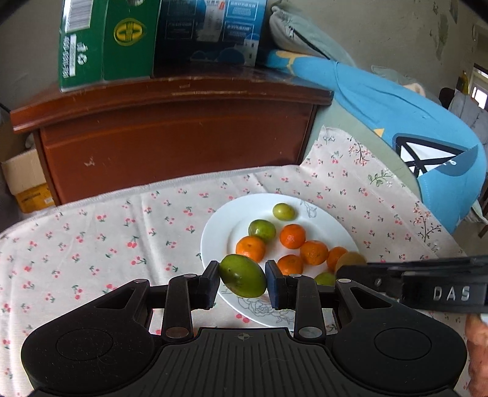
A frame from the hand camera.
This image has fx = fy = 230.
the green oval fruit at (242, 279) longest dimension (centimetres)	3.5
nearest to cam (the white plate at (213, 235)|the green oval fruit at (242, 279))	green oval fruit
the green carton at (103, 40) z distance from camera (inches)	6.0
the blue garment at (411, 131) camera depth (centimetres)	25.2
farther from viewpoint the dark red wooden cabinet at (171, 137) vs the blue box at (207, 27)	blue box
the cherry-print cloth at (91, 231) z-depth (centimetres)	24.7
